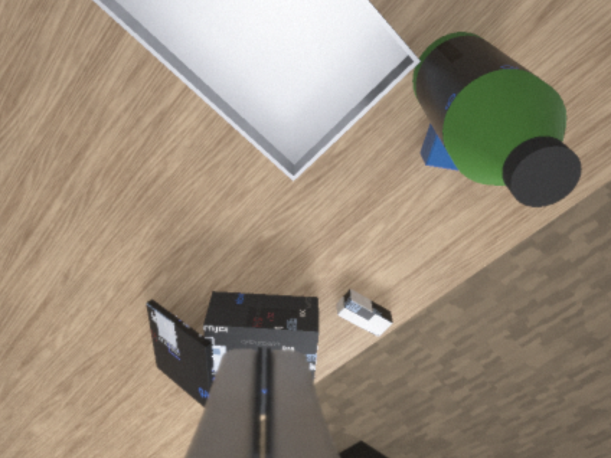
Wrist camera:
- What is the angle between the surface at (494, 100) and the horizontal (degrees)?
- 65°
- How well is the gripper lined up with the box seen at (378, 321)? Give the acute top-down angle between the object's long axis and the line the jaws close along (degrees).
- 30°
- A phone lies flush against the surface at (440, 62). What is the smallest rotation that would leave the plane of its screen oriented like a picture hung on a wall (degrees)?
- 0°
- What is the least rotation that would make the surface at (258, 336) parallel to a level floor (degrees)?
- 1°
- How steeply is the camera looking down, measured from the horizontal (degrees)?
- 60°
